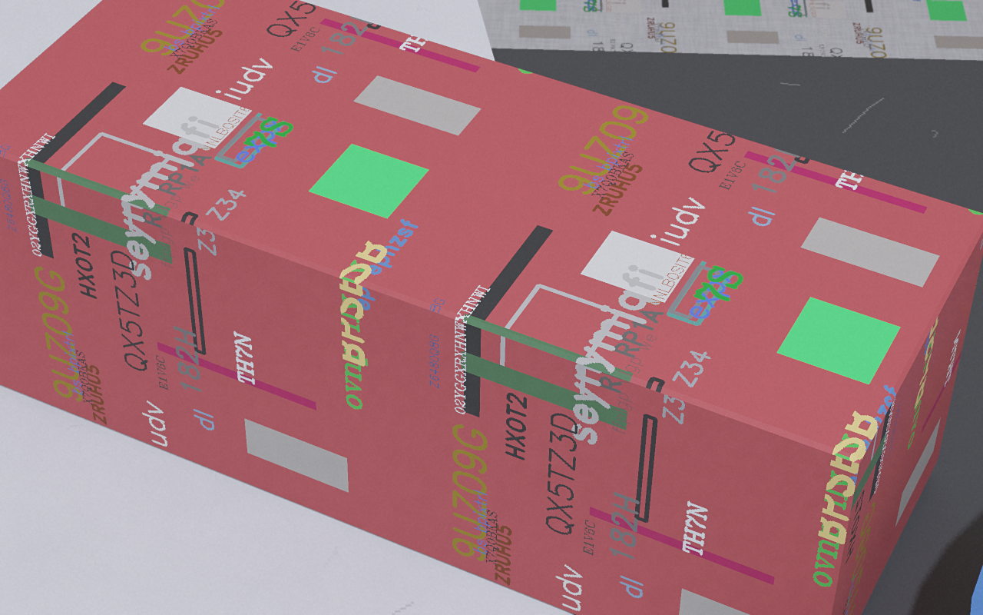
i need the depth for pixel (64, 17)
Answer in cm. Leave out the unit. 58.0
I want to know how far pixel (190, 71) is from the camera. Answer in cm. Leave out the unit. 44.7
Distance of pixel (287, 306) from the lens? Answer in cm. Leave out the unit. 41.4
